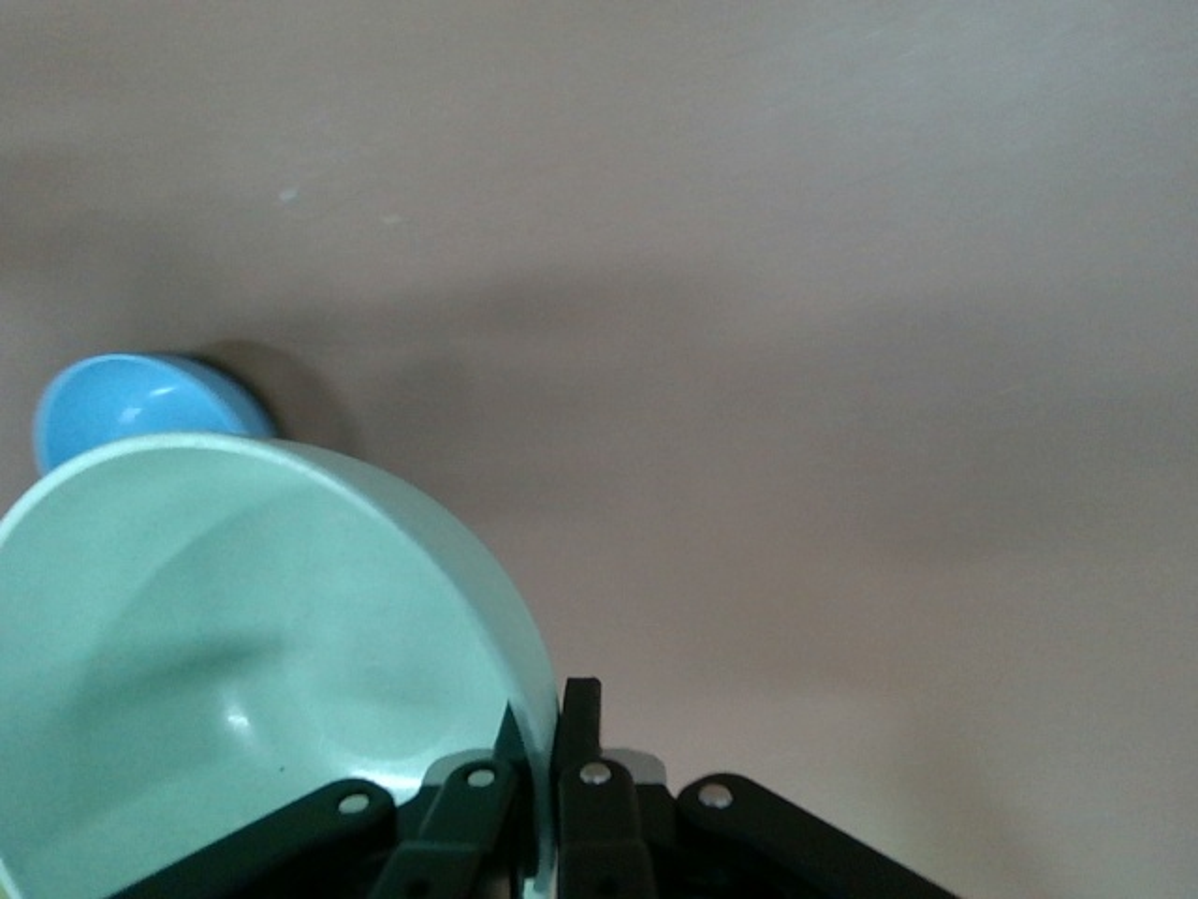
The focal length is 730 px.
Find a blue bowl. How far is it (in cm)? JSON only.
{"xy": [109, 397], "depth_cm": 41.4}
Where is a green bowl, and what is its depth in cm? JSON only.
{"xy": [251, 622], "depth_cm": 17.4}
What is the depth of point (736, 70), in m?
0.335
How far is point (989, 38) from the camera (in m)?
0.317
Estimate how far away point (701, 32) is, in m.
0.332
